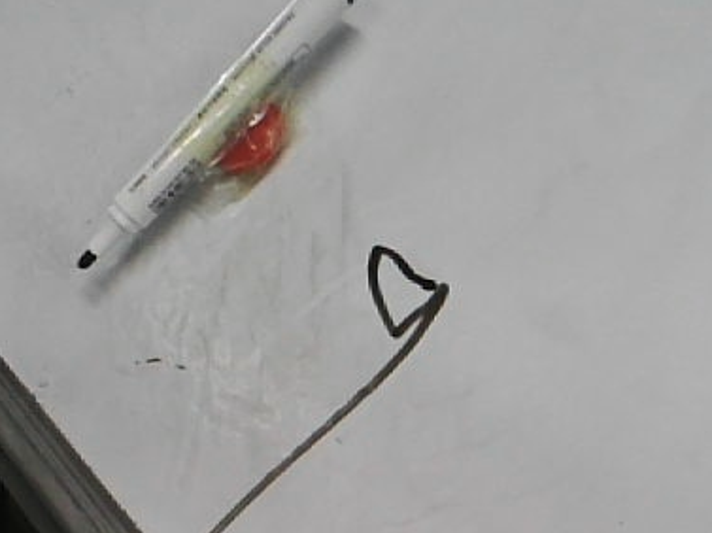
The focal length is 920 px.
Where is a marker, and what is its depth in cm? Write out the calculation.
Location: (312, 14)
Opposite edges: (201, 102), (236, 133)
Size in the image = √((236 − 201)² + (133 − 102)²) = 47 px
Real size ≈ 1.6 cm
Distance = focal length × real size / size in the image = 920 × 1.6 / 47 = 31.3 cm
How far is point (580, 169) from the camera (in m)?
0.28
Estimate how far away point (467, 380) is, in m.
0.28
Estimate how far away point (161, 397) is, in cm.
32.2
